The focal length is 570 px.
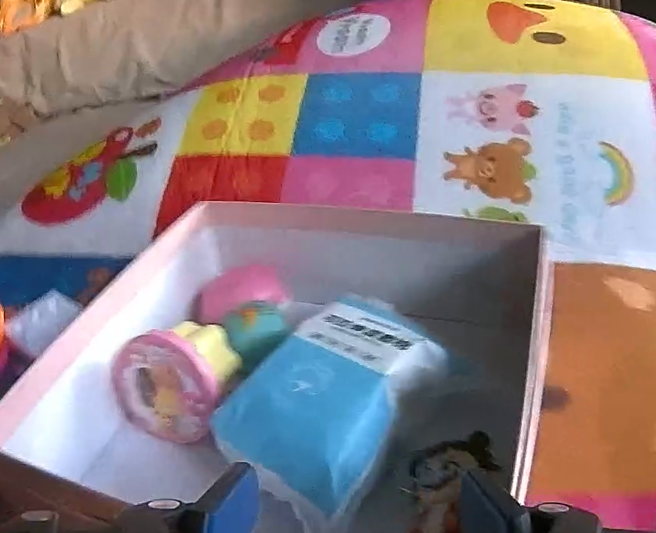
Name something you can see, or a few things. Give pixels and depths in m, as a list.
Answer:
- blue packet [326,408]: 0.206 m
- round pink toy [166,393]: 0.239 m
- sofa [38,50]: 1.389 m

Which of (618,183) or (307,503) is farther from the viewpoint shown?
(618,183)

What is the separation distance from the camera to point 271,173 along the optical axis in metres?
0.457

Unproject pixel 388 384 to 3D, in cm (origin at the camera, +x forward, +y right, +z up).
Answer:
(22.2, 2.4, -4.6)

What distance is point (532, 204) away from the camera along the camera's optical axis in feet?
1.358

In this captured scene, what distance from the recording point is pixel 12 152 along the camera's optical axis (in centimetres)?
119.1

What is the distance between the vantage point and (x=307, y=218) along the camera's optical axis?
321 mm

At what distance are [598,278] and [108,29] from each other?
1.340 m

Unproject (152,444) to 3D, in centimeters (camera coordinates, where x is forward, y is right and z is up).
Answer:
(23.8, -7.8, -7.6)

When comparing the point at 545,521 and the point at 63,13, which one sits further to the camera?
the point at 63,13

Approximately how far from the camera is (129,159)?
48.8cm

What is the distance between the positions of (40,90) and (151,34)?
41.7 cm

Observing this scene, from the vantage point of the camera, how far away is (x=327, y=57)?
0.518 meters

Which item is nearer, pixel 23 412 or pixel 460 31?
pixel 23 412

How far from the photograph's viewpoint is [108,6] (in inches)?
50.21

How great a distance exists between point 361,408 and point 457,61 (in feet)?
1.244

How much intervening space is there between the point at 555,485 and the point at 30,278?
1.353ft

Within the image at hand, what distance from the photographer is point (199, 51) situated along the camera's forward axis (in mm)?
1251
